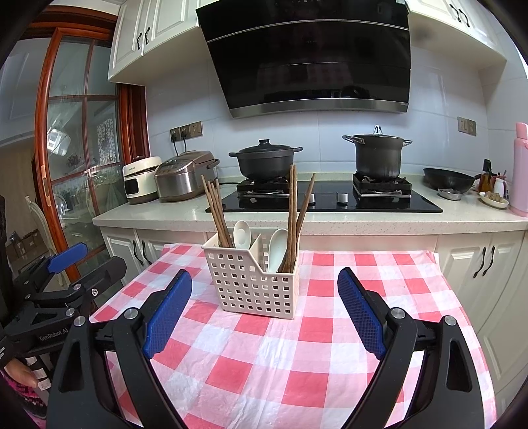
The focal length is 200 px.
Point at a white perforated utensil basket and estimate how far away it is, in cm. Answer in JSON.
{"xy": [243, 283], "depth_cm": 32.6}
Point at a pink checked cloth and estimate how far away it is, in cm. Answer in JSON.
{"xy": [228, 370], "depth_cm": 24.0}
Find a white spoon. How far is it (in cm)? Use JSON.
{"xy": [279, 239], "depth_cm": 35.4}
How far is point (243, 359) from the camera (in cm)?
25.9
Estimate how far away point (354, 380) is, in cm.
19.4
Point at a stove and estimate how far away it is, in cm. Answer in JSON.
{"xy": [360, 194], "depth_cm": 67.5}
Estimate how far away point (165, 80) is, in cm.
105.0
